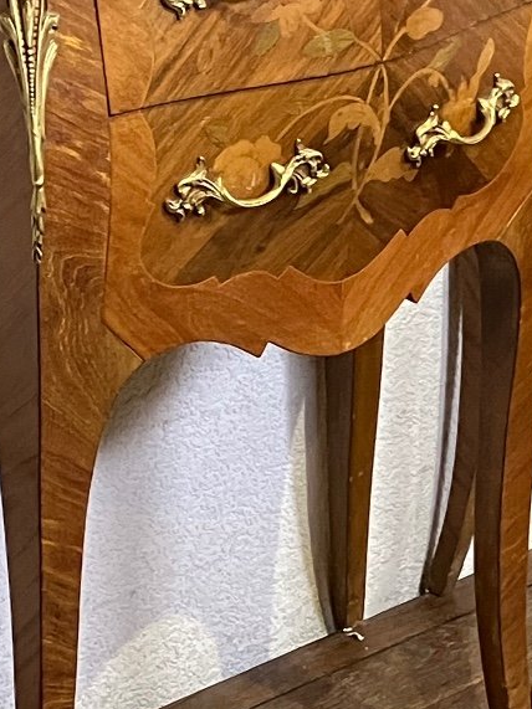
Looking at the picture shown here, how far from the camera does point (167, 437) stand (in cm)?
168

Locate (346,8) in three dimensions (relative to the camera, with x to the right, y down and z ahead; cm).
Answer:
(5, -20, 119)

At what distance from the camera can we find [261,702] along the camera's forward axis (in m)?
1.78

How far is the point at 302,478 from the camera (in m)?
1.81

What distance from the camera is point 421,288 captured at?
1349 millimetres

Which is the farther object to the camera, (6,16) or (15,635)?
(15,635)

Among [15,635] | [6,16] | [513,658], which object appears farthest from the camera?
[513,658]

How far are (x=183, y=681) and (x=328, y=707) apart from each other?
0.13 metres

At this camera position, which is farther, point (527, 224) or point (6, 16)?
point (527, 224)

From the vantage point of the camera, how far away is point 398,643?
6.11ft

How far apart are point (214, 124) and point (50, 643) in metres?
0.34

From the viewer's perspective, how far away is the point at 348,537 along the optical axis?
1835mm

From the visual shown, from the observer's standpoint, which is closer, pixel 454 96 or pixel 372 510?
pixel 454 96

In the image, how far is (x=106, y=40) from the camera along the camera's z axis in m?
1.10

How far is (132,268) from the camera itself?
1158 mm

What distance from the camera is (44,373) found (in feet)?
3.79

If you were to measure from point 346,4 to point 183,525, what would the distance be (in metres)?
0.65

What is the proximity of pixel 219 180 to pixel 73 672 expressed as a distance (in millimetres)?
337

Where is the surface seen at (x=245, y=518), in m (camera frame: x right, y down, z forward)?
(-0.02, 0.15, 1.78)

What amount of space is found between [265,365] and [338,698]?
306mm

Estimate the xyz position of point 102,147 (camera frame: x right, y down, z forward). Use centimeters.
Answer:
(-9, -12, 111)

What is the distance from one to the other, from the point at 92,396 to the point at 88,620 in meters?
0.53

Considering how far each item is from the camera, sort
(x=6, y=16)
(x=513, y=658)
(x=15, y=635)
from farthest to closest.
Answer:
(x=513, y=658) > (x=15, y=635) > (x=6, y=16)
